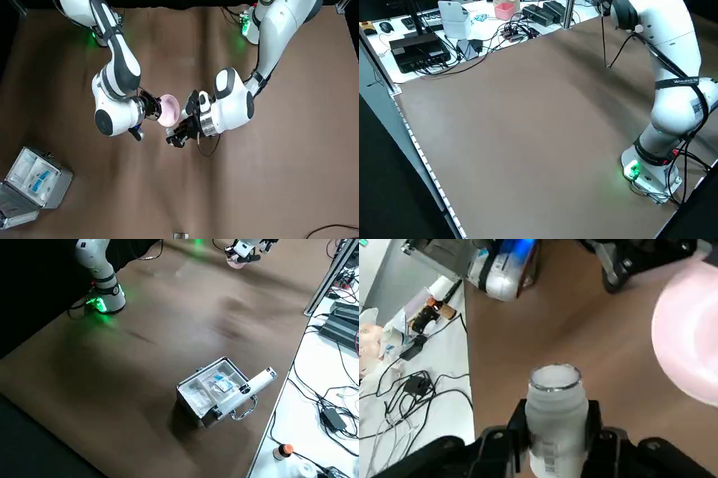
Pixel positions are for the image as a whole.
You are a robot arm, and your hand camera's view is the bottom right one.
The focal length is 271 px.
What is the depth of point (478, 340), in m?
0.786
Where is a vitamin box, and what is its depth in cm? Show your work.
Pixel: (555, 430)
Opposite edges: (527, 424), (585, 424)
Apparent span = 585 − 527 = 58 px
Actual span ≈ 2.8 cm
Distance from the camera = focal length × actual span ÷ apparent span = 271 × 2.8 ÷ 58 = 13.1 cm
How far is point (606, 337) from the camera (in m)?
0.533
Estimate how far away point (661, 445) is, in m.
0.100
